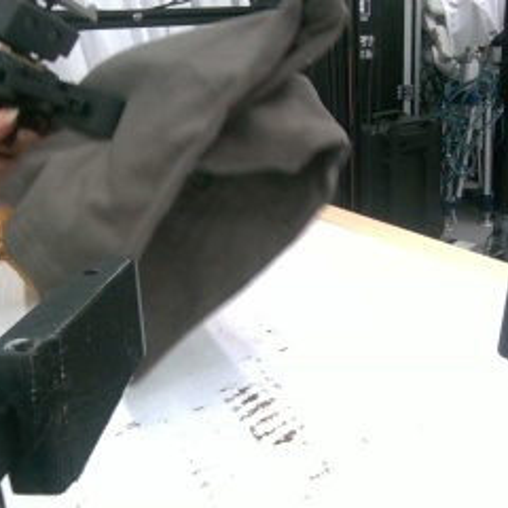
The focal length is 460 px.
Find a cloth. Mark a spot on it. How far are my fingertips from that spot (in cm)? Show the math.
Where the fingertips would meet: at (315, 280), depth ≈ 11.2 cm
Cloth: at (142, 191), depth ≈ 22.7 cm
Ahead = object depth − fingertip depth = 22.7 − 11.2 = 11.5 cm
Right of the fingertips ≈ -7.6 cm
Down from the fingertips ≈ -3.7 cm
Straight-line distance = √(ahead² + right² + down²) = √(11.5² + (-7.6)² + (-3.7)²) = 14.3 cm
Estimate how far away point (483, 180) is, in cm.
239.6
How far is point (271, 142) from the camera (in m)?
0.222
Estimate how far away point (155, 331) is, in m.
0.275
